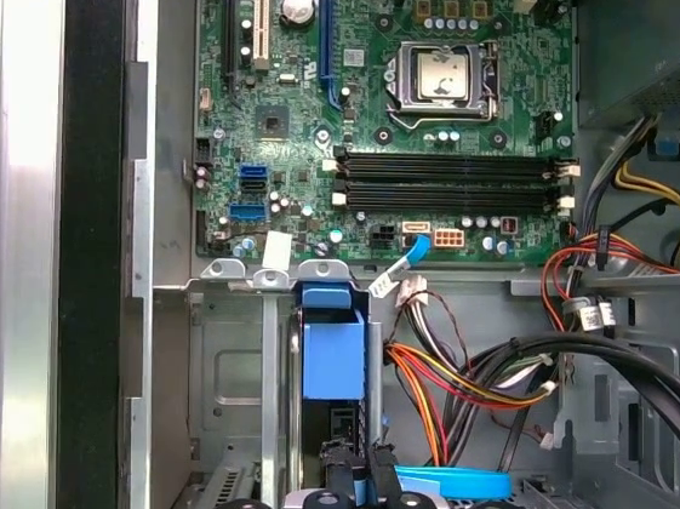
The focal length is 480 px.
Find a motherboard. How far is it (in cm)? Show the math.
Pixel: (372, 118)
Edges: (196, 126), (572, 126)
Apparent span = 572 - 196 = 376 px
Real span ~ 24.8 cm
Distance = focal length * real span / apparent span = 480 * 24.8 / 376 = 31.7 cm
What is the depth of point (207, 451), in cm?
31.6
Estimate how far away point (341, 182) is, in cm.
30.3
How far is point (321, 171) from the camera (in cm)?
31.0
